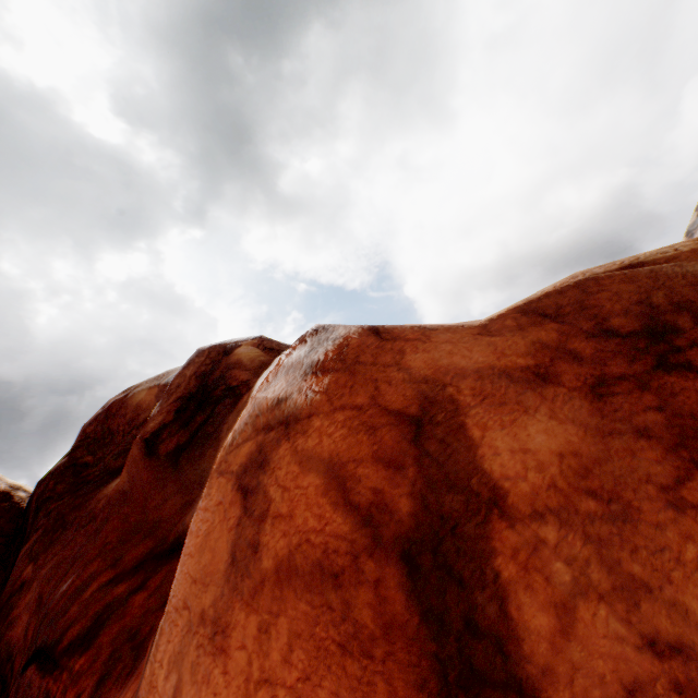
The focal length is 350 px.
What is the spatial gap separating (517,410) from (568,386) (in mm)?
756

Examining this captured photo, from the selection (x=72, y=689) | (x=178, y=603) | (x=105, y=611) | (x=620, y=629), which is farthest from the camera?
(x=105, y=611)

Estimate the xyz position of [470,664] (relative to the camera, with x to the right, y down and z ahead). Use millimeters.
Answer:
(601, 1559, 1724)

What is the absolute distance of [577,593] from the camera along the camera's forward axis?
1.98 metres

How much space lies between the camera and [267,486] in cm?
306

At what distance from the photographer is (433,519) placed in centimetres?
227

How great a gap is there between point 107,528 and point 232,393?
2936 mm

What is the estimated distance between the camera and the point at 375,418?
3.06 meters

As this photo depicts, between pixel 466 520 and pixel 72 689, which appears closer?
pixel 466 520

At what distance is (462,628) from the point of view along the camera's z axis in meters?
1.84

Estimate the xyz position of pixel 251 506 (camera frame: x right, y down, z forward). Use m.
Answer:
(-0.85, 1.37, 3.04)

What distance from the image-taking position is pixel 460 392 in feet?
10.9

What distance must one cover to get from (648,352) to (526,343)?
113 cm

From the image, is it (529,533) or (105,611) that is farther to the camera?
(105,611)

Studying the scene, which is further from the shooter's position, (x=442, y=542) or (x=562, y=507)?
(x=562, y=507)

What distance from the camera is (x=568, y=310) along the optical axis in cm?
422

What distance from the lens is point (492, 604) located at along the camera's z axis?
1.93 m

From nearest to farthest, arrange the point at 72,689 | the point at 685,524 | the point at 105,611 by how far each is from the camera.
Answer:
the point at 685,524, the point at 72,689, the point at 105,611

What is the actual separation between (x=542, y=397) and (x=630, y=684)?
2154 millimetres

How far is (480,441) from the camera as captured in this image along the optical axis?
2822 millimetres

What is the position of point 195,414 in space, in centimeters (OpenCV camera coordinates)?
(-315, 136, 717)

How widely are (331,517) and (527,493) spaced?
4.59 ft

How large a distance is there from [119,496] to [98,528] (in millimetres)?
775
